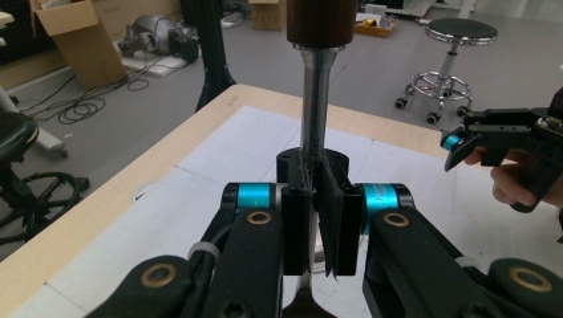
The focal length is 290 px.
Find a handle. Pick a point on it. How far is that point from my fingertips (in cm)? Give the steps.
Where the fingertips would meet: pixel (306, 178), depth ≈ 11.4 cm
Handle: pixel (321, 19), depth ≈ 7.6 cm
Ahead = object depth − fingertip depth = 7.6 − 11.4 = -3.8 cm
Right of the fingertips ≈ 0.1 cm
Down from the fingertips ≈ -4.5 cm
Total distance = √(ahead² + right² + down²) = √((-3.8)² + 0.1² + (-4.5)²) = 5.9 cm
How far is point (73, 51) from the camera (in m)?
1.75
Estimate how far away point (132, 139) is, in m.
1.54
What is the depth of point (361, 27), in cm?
256.0
